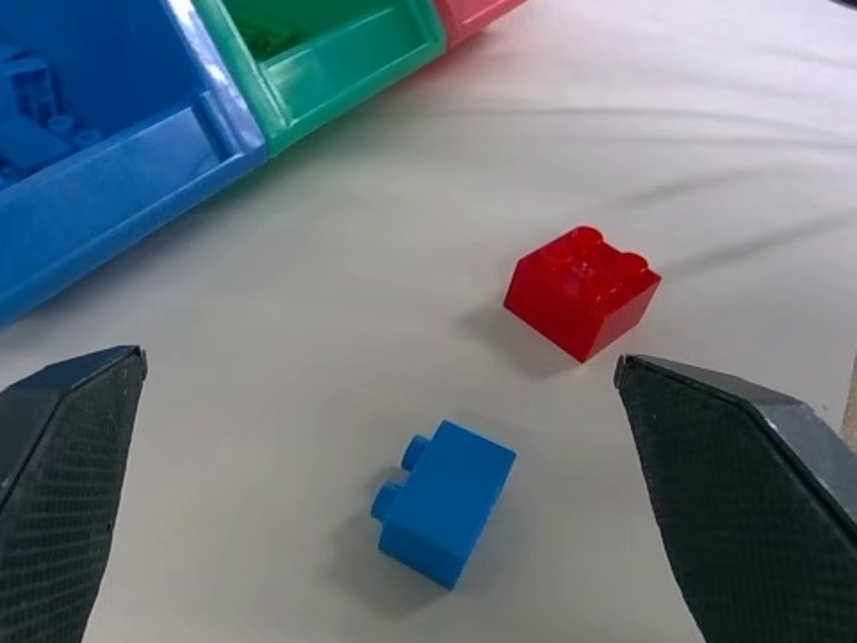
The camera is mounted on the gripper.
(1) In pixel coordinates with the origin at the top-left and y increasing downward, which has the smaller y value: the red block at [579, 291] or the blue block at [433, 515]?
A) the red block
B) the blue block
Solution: A
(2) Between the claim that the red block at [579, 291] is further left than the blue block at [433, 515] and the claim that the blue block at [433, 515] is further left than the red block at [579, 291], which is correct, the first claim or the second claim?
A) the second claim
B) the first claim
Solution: A
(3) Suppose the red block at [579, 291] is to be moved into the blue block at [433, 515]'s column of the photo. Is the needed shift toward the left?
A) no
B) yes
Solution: B
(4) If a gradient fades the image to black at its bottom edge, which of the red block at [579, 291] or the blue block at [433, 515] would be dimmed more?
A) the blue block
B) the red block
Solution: A
